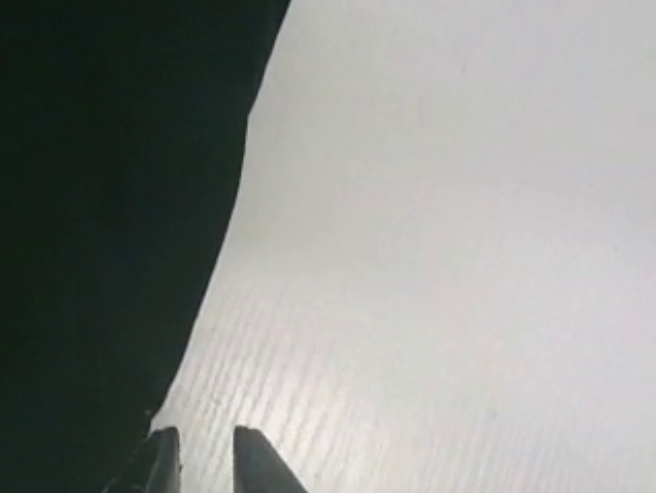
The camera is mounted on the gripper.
The 3D distance between the spot at pixel 355,52 and the spot at pixel 199,341 comes to 11 cm.
The 3D distance between the spot at pixel 539,296 and the spot at pixel 535,444 comes to 5 cm.
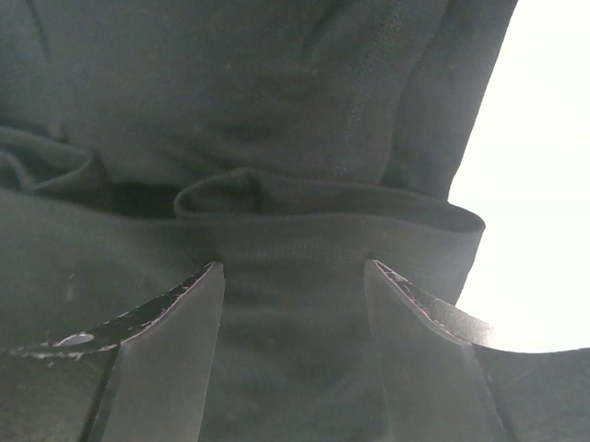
The 3D distance between the spot at pixel 363,362 and the spot at pixel 200,94 comes to 15 cm.
The 3D distance between the spot at pixel 360,261 and the spot at pixel 488,154 comes to 8 cm.
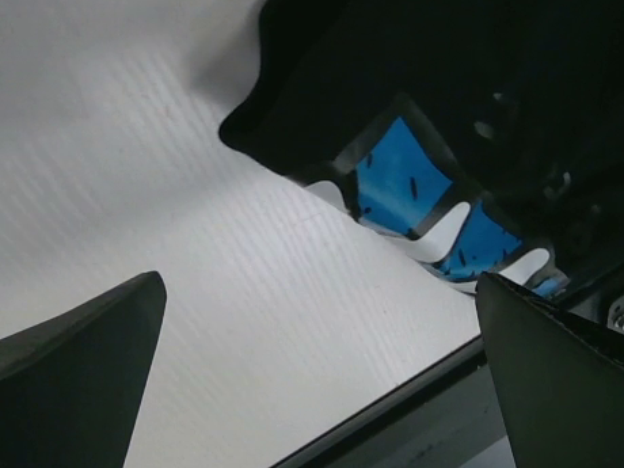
The 3D distance between the spot at pixel 532,356 and the spot at pixel 220,72 comes to 14 cm.
The 3D distance between the spot at pixel 26,320 and the spot at pixel 166,147 comes to 9 cm.
